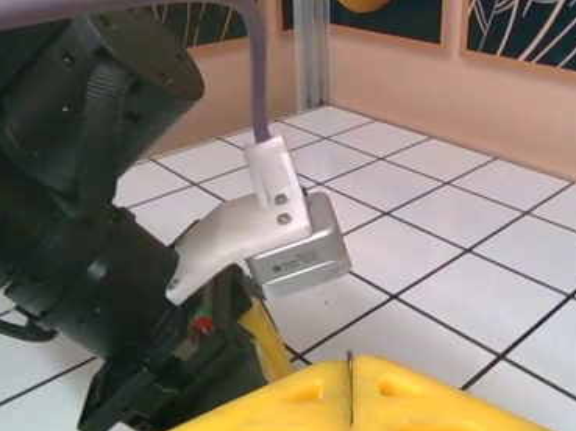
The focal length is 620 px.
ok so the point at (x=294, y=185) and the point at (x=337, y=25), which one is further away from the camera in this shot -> the point at (x=337, y=25)
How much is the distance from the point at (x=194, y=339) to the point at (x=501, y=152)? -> roughly 619 mm
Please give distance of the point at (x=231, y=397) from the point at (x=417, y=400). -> roughly 200 mm
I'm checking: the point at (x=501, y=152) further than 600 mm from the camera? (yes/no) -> yes
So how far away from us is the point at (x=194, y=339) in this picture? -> roughly 252 mm
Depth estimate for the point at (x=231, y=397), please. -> roughly 265 mm
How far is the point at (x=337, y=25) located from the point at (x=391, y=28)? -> roughly 111 mm
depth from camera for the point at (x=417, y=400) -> roughly 77 mm
